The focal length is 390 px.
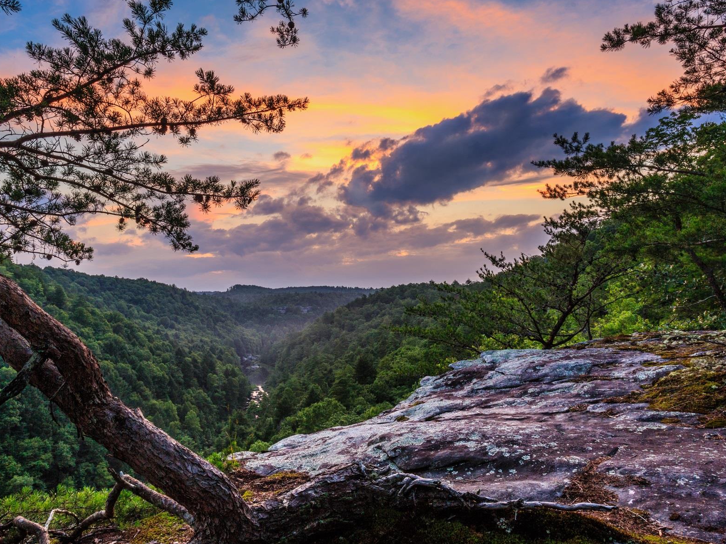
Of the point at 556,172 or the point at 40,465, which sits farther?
the point at 40,465

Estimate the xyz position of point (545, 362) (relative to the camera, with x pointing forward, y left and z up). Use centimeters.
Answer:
(859, -385, -202)

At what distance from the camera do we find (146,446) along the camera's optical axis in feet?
7.66

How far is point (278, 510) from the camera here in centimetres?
251

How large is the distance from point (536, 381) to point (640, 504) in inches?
191

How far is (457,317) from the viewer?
14828mm

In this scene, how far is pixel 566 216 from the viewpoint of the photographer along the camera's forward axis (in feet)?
43.6

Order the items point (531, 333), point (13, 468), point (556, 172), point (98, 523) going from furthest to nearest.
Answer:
point (13, 468) > point (531, 333) > point (556, 172) > point (98, 523)

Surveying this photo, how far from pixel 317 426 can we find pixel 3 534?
33.1 meters

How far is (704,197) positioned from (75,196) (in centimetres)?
976

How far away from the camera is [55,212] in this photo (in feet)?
17.5

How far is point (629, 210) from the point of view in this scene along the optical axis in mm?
10620

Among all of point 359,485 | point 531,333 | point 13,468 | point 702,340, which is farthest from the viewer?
point 13,468

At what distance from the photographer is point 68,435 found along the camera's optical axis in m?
52.5

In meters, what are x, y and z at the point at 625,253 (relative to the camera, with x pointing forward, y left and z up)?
(11.02, -6.87, 0.40)

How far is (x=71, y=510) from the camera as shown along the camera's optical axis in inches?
150

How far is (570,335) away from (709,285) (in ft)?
16.3

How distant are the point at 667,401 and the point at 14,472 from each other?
189 feet

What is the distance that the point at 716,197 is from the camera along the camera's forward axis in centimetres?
686

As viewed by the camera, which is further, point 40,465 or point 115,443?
point 40,465

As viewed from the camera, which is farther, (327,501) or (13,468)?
(13,468)

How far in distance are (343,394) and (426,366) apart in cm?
2657

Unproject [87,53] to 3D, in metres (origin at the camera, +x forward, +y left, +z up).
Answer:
(4.40, 3.18, 2.46)
